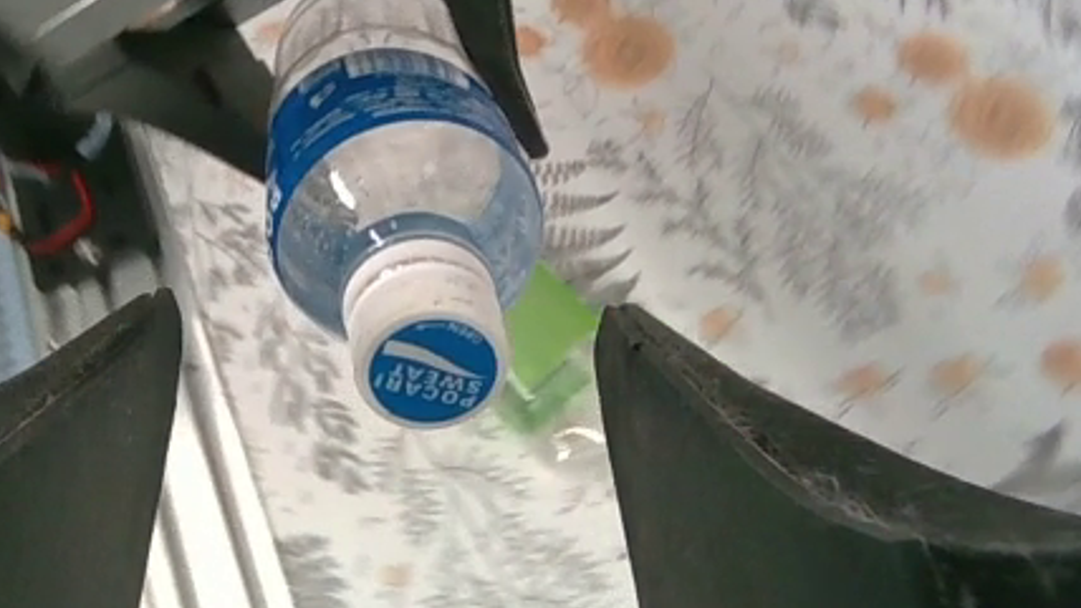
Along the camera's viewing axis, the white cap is 18 centimeters out.
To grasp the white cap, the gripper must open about 3 centimeters.
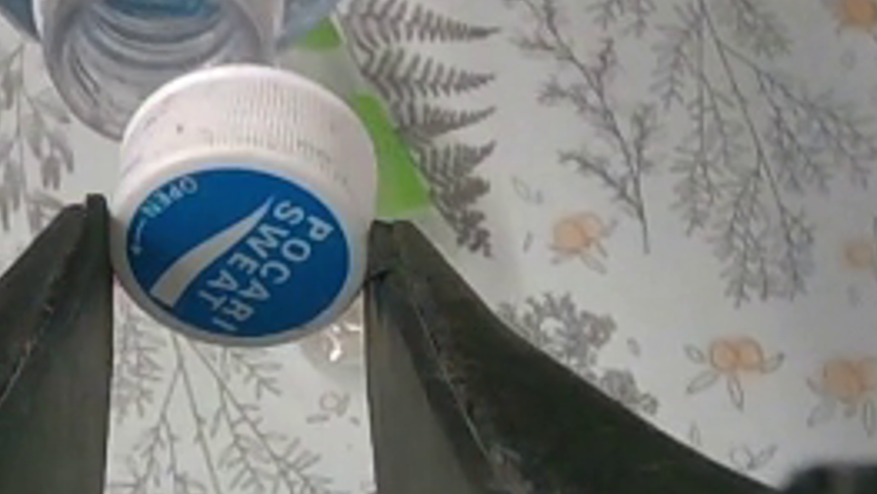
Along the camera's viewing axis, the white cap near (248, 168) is 14 centimeters out.
